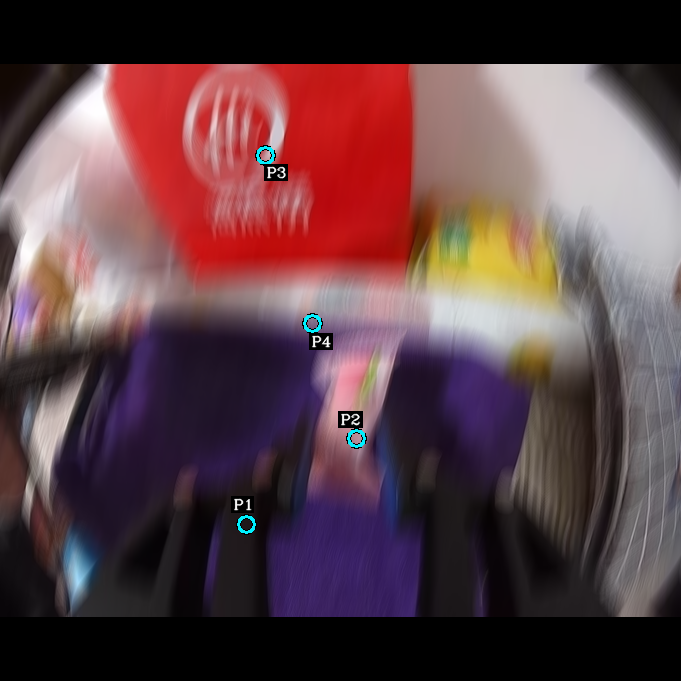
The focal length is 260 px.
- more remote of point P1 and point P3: Point P3.
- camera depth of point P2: 10.1 cm.
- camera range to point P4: 16.1 cm.
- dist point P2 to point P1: 5.8 cm.
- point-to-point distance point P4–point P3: 11.6 cm.
